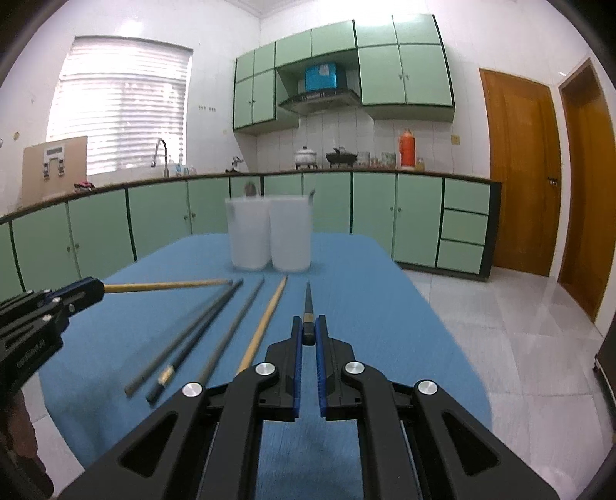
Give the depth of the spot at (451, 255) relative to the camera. 1.564 m.
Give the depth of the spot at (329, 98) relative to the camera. 1.786 m.
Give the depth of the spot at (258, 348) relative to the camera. 0.206 m.
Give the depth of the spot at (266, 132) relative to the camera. 2.579 m.
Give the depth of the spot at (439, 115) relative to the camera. 1.525 m.
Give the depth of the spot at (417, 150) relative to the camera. 1.910 m.
